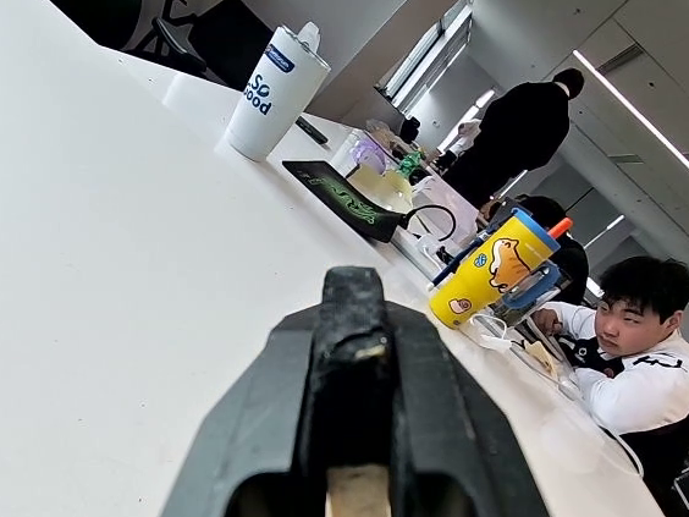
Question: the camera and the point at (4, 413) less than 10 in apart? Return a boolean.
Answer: true

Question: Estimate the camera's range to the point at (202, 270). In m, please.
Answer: about 0.298 m

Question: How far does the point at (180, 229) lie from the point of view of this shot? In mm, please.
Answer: about 323 mm

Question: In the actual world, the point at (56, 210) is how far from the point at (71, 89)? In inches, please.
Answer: about 7.9 in

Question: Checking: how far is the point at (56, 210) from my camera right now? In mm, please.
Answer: about 250 mm

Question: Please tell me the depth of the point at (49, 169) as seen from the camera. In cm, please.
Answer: about 27.5 cm

